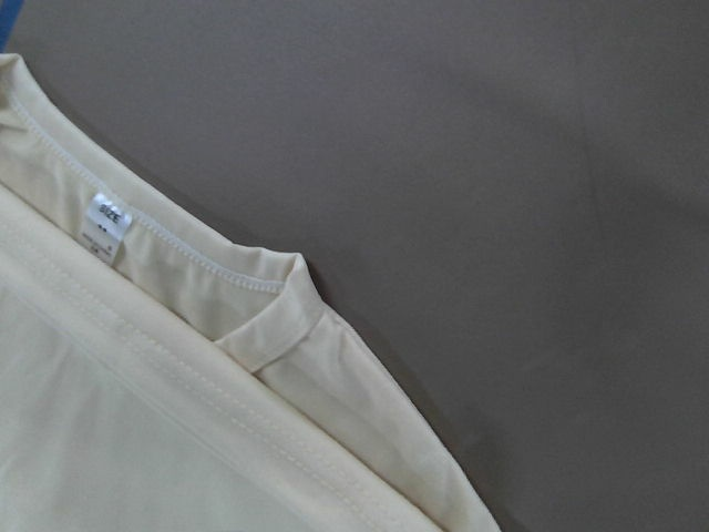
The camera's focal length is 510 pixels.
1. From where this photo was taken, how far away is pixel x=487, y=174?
17.0 centimetres
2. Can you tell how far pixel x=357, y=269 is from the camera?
18.6 centimetres
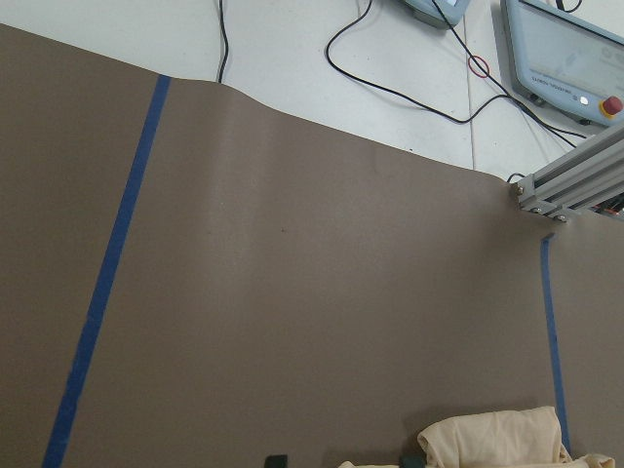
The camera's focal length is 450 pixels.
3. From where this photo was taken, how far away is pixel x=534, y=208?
47.5 centimetres
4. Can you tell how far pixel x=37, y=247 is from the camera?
30.2 centimetres
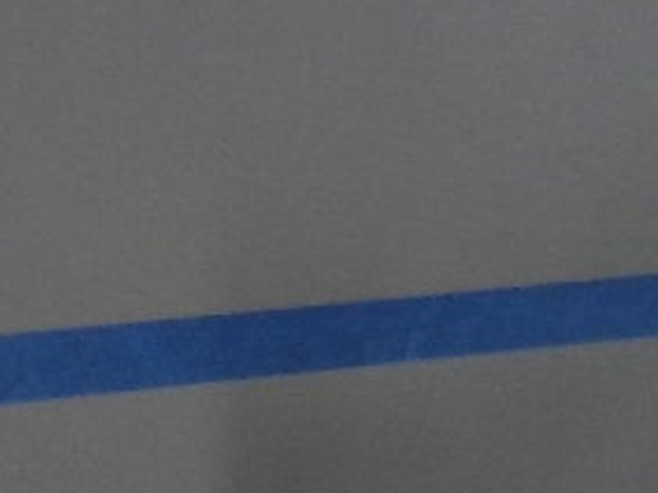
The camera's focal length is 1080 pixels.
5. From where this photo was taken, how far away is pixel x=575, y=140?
17.0 centimetres
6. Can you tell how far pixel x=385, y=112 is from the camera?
16.6 centimetres
